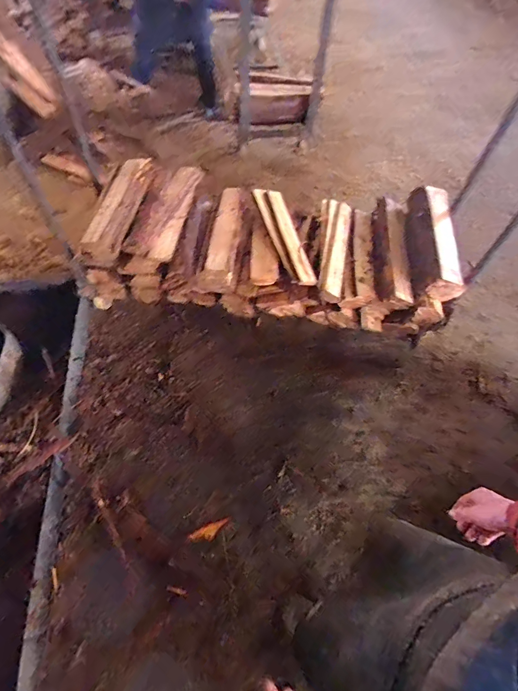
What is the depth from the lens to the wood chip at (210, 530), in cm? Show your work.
Opposite edges: (189, 541), (229, 519)
Actual size parallel to the image plane ~ 15.3 cm
Size in the image = sqrt((229 - 189)**2 + (541 - 519)**2) = 46 px
Focal length ~ 380 px
Depth = focal length * actual size / size in the image = 380 * 15.3 / 46 = 126.4 cm
